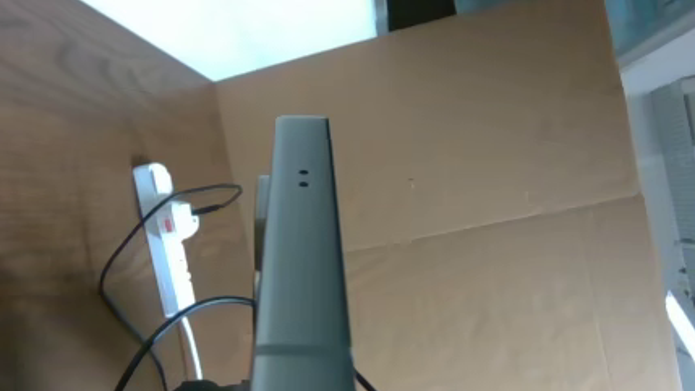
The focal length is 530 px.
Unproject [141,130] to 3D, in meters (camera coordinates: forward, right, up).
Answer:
(0.748, -0.298, 0.093)

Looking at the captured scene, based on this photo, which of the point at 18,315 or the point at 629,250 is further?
the point at 629,250

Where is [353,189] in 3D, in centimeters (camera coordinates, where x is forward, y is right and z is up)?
(104.9, 1.1, 1.1)

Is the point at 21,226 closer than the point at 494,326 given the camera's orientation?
Yes

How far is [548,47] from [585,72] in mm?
79

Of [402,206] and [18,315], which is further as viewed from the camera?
[402,206]

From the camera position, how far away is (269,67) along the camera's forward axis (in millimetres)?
1084

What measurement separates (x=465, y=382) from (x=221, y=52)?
779 millimetres

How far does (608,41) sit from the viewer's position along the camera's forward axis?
0.98 metres

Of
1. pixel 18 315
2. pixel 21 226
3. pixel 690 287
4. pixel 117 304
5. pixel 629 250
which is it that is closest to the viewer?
pixel 18 315

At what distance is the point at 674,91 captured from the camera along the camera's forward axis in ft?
10.10

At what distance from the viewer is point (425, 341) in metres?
1.03

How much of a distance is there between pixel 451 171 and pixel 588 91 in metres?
0.28

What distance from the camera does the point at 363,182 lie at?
1.05m

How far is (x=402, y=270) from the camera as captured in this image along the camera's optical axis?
103.7 centimetres

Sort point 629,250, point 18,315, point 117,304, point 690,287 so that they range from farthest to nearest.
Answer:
point 690,287
point 629,250
point 117,304
point 18,315

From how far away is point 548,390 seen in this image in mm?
1006

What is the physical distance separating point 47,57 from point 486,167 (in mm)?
750

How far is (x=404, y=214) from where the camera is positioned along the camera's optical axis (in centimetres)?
103.5

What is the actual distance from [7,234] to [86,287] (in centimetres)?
11.7

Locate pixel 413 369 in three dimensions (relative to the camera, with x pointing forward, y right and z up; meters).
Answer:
(1.036, 0.130, -0.344)

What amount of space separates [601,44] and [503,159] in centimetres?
26.3

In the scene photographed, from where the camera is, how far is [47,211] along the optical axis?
496 millimetres
